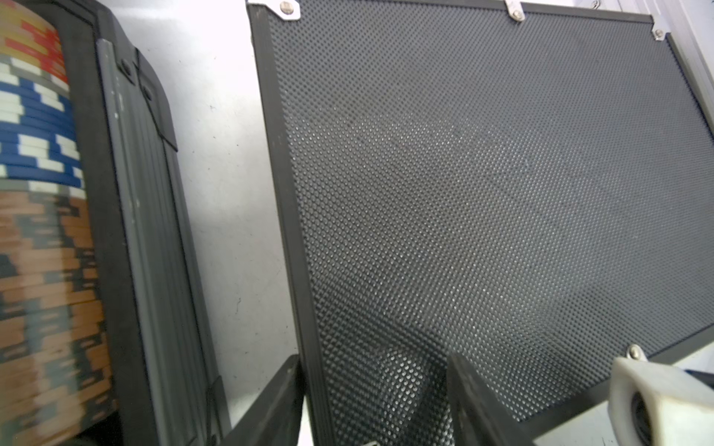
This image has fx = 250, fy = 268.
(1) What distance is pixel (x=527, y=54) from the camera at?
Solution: Maybe 13.5 cm.
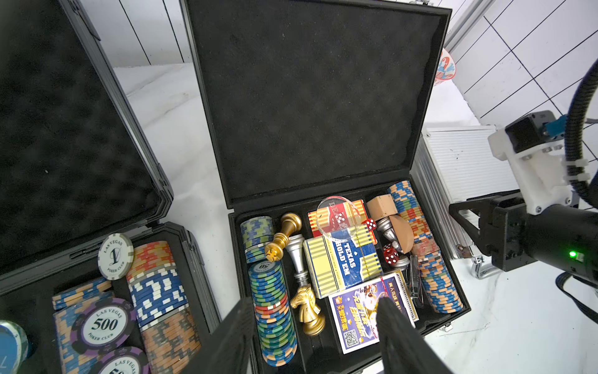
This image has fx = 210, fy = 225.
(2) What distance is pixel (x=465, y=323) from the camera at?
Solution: Maybe 31.6 cm.
